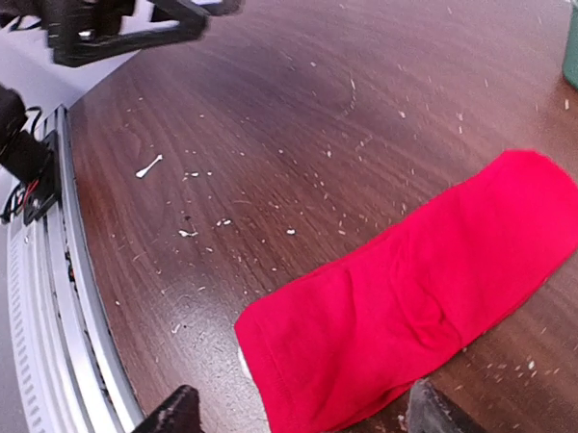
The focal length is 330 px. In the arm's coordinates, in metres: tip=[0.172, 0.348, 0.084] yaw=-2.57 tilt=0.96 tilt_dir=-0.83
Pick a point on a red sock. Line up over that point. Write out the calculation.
Red sock: pixel (337, 343)
Going straight down, the gripper lands at: (337, 403)
Error right in the image: about 0.001 m
Error up in the image: about 0.031 m
Image right, in the arm's axes = (cos(yaw), sin(yaw)) = (cos(-2.57), sin(-2.57)) = (-0.841, -0.541)
Image up, in the arm's axes = (-sin(yaw), cos(yaw)) = (0.541, -0.841)
Move = error right * image right + error up * image up = 0.001 * (-0.841, -0.541) + 0.031 * (0.541, -0.841) = (0.016, -0.027) m
New position = tip + move = (0.172, 0.348) + (0.016, -0.027) = (0.188, 0.321) m
Length of the move = sqrt(0.016^2 + (-0.027)^2) = 0.031 m
Lined up to begin with (within 0.02 m)? 0.031 >= 0.02, so no
